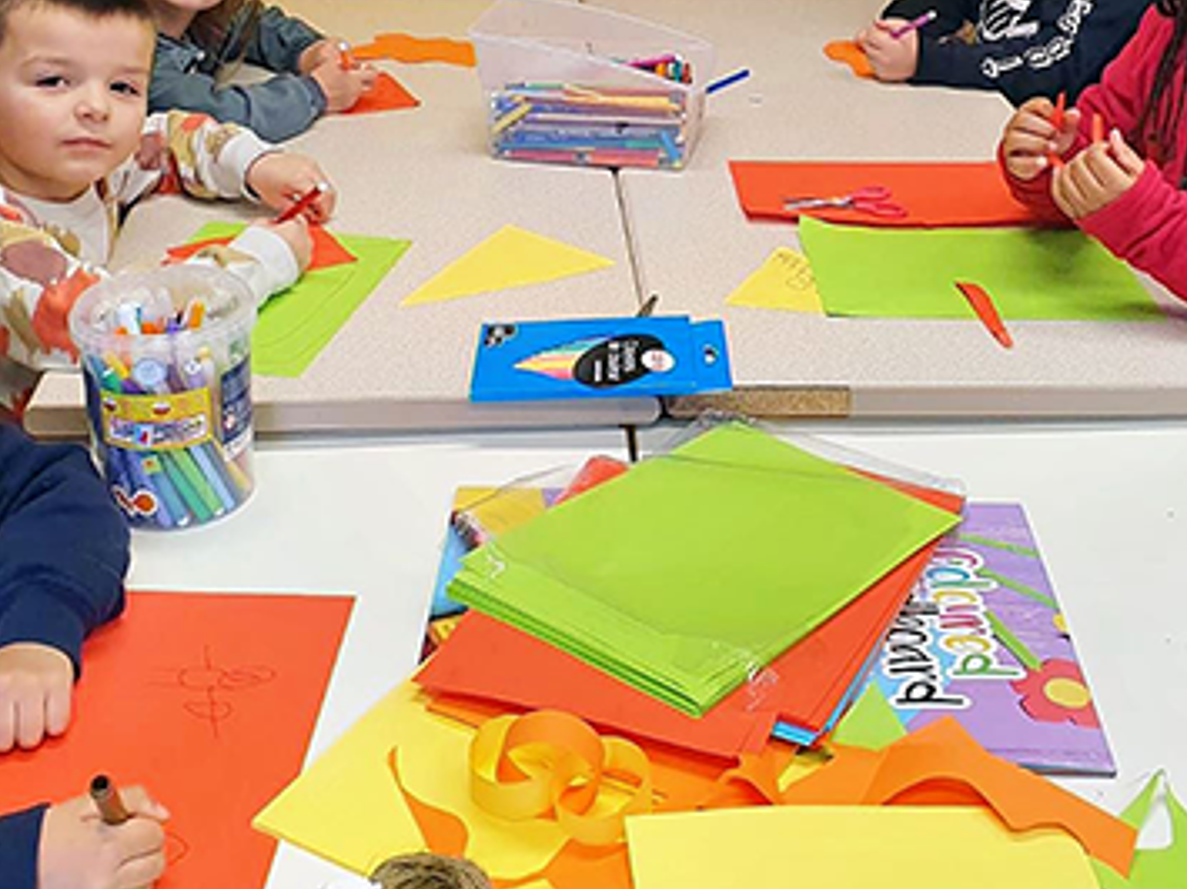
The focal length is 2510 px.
From the viewpoint of this photo, the orange construction paper at (185, 730) is 5 ft away.
The orange construction paper at (185, 730) lies at a distance from the scissors at (854, 202) of about 3 ft.
